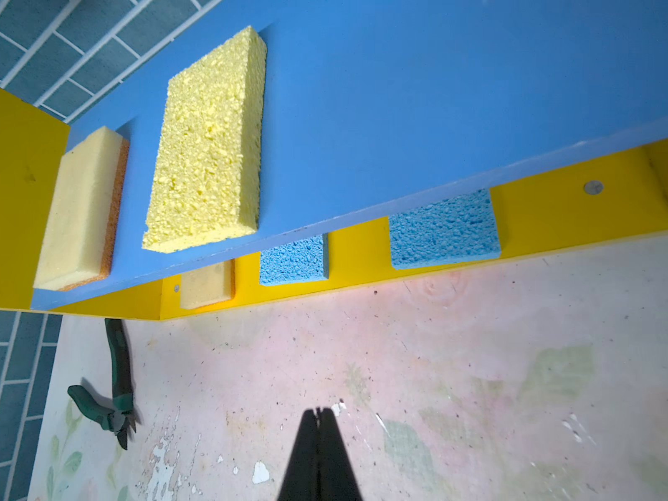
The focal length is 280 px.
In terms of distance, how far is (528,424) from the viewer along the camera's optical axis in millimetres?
198

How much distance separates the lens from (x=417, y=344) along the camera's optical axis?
9.38 inches

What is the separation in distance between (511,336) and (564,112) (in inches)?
6.29

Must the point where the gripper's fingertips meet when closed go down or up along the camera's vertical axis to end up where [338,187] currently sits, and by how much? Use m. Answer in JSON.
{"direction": "up", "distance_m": 0.081}

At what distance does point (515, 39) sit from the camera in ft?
0.388

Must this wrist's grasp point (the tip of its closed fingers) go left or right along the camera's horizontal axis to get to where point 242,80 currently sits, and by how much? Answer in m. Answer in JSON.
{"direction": "left", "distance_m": 0.045}

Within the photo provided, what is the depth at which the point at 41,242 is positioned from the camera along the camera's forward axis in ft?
0.871

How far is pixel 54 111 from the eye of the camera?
1.522ft

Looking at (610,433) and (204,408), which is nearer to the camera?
(610,433)

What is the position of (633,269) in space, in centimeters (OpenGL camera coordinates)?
(19.4, -1.2, -19.8)

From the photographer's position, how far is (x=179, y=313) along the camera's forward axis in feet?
1.148

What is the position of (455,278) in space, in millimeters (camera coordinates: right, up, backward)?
(99, -22, -240)

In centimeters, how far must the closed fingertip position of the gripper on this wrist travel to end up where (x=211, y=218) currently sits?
10.3

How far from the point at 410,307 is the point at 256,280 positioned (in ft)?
0.540

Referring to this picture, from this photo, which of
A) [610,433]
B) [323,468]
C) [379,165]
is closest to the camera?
[323,468]

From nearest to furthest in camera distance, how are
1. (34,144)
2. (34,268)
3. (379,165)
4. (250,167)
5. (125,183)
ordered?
(379,165) → (250,167) → (125,183) → (34,268) → (34,144)

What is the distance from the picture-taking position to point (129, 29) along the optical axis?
14.26 inches

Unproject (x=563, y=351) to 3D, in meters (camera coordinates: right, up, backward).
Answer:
(0.155, -0.065, -0.201)

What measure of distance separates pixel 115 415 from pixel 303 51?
0.456m

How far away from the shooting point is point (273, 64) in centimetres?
17.6

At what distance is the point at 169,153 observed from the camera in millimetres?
177

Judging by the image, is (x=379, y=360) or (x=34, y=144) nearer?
(x=379, y=360)

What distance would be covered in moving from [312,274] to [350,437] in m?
0.136

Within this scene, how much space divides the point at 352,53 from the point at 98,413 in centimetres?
50.2

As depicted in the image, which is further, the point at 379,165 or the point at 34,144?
the point at 34,144

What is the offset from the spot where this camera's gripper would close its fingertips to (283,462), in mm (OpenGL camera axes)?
(-41, -135, -166)

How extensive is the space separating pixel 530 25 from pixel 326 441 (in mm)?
157
